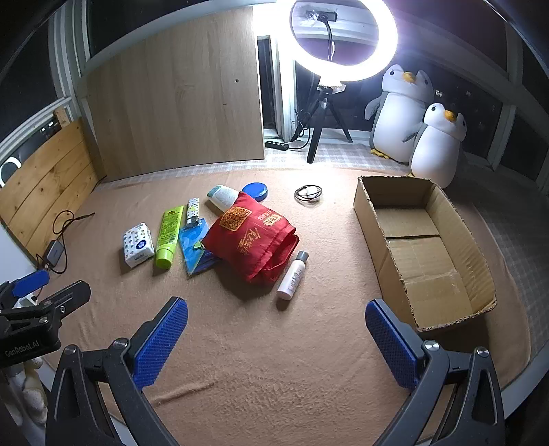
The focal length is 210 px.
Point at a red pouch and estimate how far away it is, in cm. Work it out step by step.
Position in the image: (250, 236)
Opposite edges: (223, 215), (284, 264)
Apparent size = √((284 − 223)² + (264 − 215)²) = 78 px
Real size ≈ 10.9 cm
Depth = focal length × real size ÷ apparent size = 210 × 10.9 ÷ 78 = 29.3 cm
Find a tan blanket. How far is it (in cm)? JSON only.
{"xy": [256, 371], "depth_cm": 20.7}
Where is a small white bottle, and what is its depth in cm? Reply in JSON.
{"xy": [294, 274], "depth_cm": 26.6}
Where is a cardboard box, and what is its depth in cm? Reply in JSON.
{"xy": [431, 268], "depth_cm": 26.3}
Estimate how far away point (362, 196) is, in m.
0.303
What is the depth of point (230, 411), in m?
0.173
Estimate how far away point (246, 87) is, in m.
0.391
